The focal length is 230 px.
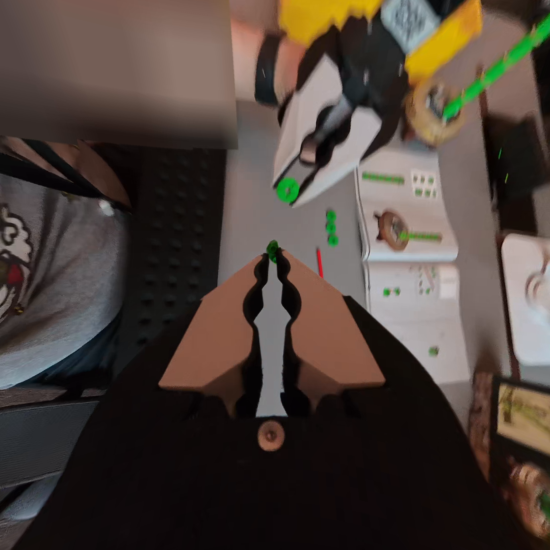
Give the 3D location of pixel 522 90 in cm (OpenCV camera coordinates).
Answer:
(55.6, -41.4, 51.7)

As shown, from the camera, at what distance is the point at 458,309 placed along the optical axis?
38.7 centimetres

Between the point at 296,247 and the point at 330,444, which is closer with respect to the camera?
the point at 330,444

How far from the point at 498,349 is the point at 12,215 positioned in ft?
2.177

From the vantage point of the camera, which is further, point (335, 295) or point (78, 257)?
point (78, 257)

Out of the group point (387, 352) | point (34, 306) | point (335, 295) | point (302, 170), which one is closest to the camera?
point (387, 352)

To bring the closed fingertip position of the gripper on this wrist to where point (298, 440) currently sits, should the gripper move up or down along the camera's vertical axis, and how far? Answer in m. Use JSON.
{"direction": "down", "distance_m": 0.049}

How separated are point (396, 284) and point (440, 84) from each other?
336 millimetres

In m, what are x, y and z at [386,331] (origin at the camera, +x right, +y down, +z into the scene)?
(0.039, 0.020, 0.081)

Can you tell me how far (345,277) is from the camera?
1.142 ft

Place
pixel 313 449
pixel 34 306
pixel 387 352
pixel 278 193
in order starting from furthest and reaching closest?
1. pixel 34 306
2. pixel 278 193
3. pixel 387 352
4. pixel 313 449

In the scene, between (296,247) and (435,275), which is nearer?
(296,247)

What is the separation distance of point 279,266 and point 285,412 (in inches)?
9.95

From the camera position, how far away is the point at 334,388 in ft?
0.209

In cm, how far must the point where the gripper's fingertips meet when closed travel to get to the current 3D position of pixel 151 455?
12.0

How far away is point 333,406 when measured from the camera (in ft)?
0.192

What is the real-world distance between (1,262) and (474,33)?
65.4 cm

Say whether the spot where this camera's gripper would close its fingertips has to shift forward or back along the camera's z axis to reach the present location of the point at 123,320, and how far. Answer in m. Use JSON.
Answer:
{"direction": "forward", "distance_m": 0.102}

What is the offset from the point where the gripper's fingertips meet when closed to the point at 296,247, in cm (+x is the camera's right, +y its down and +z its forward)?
(3.2, -2.7, 18.4)

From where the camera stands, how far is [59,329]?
0.270 metres

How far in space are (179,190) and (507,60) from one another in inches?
17.36

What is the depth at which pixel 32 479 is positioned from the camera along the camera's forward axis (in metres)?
0.303

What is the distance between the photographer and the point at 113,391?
0.063 metres

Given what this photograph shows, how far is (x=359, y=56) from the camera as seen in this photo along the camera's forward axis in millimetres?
176

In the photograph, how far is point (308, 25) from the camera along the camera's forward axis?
34.8 centimetres

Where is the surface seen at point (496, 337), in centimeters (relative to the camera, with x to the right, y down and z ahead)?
(38.1, 10.8, 39.8)

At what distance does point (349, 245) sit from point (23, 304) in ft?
1.285
